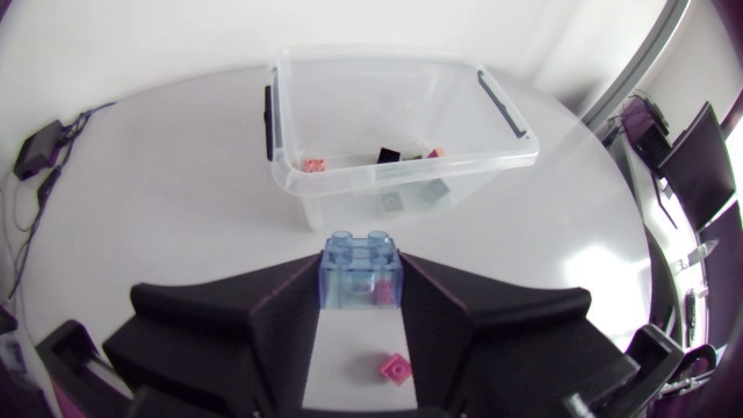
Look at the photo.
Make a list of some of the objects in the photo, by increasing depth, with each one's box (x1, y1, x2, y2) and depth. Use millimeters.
- pink toy brick: [375, 280, 395, 305]; 97 mm
- pink toy brick: [380, 353, 412, 385]; 257 mm
- pink toy brick: [303, 159, 325, 173]; 369 mm
- clear plastic storage box: [266, 46, 539, 229]; 401 mm

